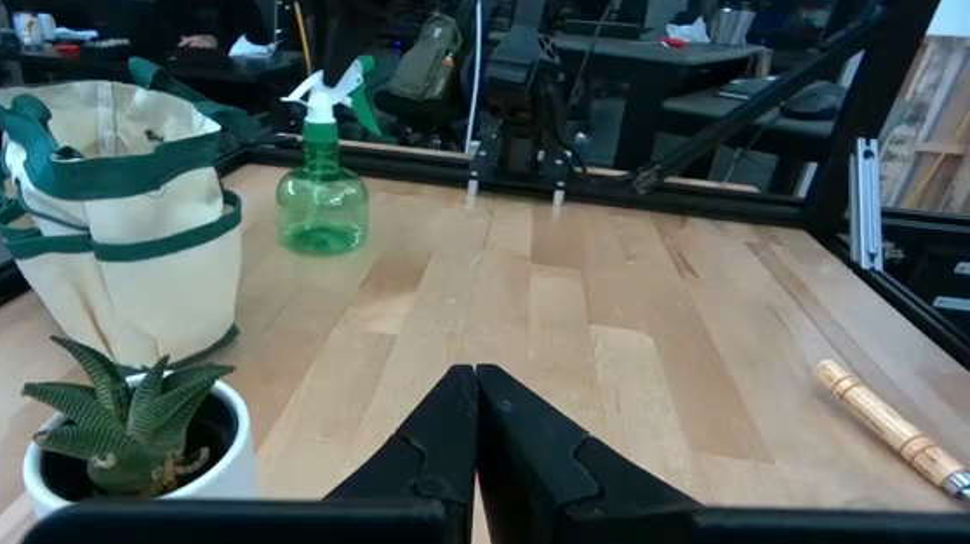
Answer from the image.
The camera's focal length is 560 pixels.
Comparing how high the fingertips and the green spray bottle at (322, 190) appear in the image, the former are lower.
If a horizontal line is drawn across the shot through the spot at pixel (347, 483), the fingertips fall above it.
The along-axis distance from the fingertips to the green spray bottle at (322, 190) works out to 15.9 inches.
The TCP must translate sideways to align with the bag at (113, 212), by 6.0 inches left.
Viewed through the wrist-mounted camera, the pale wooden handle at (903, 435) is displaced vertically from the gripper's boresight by 5.6 inches down.
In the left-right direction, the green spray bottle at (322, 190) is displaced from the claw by 3.8 inches left.
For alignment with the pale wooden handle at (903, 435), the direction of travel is right.
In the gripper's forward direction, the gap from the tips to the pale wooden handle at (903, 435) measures 7.6 inches.
